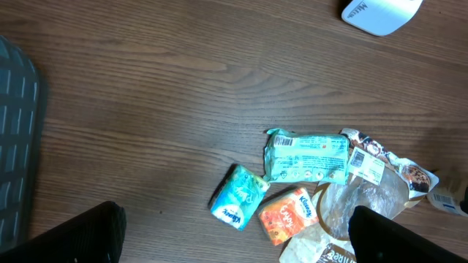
Question: depth from camera for the pale green wipes packet
Tell me briefly.
Answer: 13.0 in or so.

Question: Estimate the left/right move needed to align the gripper with the pale green wipes packet. Tell me briefly.
Answer: Probably 3.9 in to the right.

